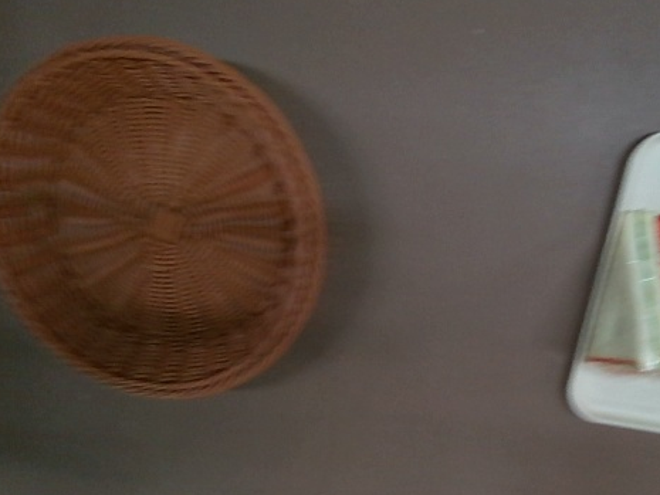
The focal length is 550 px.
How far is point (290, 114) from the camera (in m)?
0.469
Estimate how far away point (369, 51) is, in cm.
45.4
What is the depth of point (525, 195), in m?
0.477
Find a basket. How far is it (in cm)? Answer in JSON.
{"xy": [155, 227], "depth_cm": 48.8}
